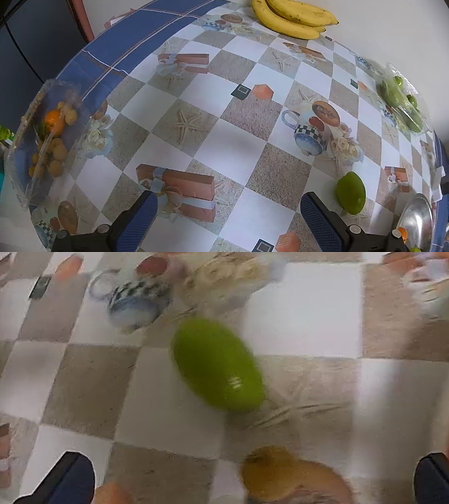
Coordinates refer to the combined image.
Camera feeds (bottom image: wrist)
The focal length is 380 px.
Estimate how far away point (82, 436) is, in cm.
21.5
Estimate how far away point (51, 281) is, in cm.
29.1
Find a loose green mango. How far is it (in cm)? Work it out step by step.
Pixel: (218, 364)
Edges: (176, 330), (260, 403)
Span in the image = sqrt((260 - 176)**2 + (403 - 330)**2) = 111 px
Physical span ~ 5.6 cm
Distance from the camera = focal length * physical span / span in the image = 380 * 5.6 / 111 = 19.2 cm
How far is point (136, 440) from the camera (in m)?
0.204
